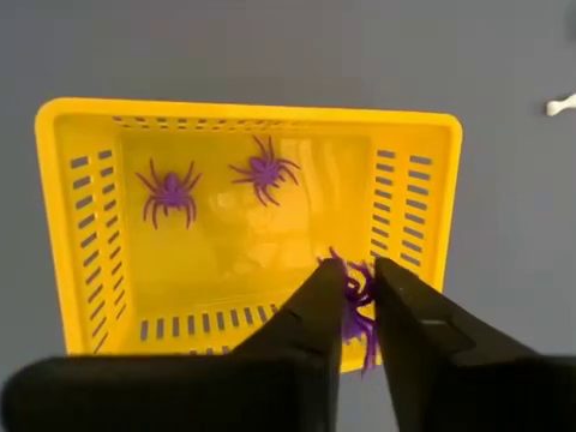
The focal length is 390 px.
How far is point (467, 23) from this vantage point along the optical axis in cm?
20.8

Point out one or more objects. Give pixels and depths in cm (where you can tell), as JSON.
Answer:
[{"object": "purple spider", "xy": [354, 291]}, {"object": "yellow basket", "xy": [249, 222], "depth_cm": 20.3}]

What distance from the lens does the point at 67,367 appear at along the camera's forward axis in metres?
0.036

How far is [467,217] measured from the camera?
240mm

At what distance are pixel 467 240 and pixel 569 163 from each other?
0.094m

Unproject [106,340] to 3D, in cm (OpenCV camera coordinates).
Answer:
(-7.2, 5.0, 16.2)

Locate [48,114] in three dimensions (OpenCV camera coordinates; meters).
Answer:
(-0.070, -0.030, 0.119)

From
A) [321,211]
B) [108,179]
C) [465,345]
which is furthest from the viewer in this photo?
[321,211]

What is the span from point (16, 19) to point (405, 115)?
0.156m

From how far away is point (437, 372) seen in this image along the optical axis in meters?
0.063

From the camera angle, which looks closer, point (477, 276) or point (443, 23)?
point (443, 23)

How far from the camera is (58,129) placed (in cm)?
12.3

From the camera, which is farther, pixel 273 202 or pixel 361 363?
pixel 273 202

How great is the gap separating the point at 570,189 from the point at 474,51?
12.8cm

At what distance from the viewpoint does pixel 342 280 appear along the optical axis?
0.289 ft

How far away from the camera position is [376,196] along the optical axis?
8.28 inches

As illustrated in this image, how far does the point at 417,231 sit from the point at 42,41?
0.180 meters

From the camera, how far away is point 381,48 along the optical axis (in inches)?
7.84
